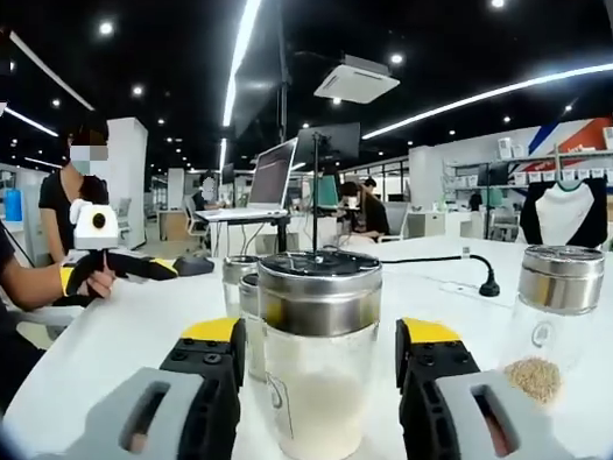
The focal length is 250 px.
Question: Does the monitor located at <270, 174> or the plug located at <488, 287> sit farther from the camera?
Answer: the monitor

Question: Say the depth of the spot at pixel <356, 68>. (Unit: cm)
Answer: 242.1 centimeters

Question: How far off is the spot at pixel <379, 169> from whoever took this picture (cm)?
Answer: 572.1 centimeters

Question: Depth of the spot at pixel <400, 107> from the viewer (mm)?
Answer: 4074 millimeters

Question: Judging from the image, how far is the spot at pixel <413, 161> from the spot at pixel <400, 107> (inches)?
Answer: 65.1 inches

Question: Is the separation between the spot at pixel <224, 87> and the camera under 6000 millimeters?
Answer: yes

